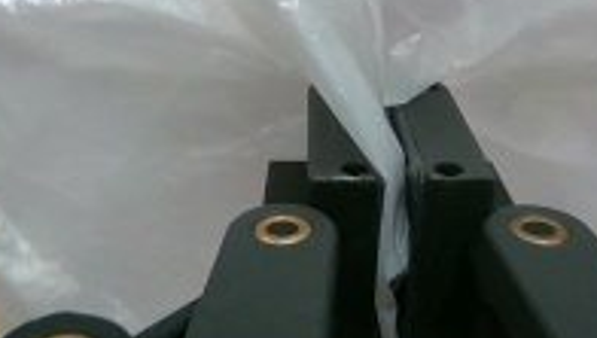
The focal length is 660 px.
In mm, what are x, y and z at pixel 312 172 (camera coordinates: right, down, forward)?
(2, 0, 83)

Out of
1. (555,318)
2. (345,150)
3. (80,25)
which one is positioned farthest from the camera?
(80,25)

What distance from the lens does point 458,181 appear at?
80 mm

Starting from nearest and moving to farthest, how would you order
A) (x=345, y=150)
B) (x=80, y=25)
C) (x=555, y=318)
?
(x=555, y=318)
(x=345, y=150)
(x=80, y=25)

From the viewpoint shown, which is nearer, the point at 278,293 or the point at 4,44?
the point at 278,293

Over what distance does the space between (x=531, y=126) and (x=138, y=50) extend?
82mm

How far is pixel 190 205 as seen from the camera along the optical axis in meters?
0.15

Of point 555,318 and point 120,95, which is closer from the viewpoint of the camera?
point 555,318

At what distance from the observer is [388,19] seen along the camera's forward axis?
0.381 ft

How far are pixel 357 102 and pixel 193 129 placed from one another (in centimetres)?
5.7

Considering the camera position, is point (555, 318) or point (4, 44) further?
point (4, 44)

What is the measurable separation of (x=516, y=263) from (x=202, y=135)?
8.8 cm

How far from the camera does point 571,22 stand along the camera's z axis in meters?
0.12

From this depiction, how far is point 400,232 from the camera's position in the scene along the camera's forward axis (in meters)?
0.09

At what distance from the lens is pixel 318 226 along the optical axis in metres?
0.07

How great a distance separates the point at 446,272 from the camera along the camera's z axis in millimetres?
84

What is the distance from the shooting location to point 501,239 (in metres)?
0.07

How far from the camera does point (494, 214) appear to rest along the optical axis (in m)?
0.08

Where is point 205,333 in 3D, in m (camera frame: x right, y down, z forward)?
(-0.008, 0.014, 0.060)

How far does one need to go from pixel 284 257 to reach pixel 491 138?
0.08 meters

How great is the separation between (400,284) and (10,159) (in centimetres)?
10.4

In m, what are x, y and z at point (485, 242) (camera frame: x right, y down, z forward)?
(0.021, 0.008, 0.075)

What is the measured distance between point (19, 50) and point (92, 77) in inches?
0.69
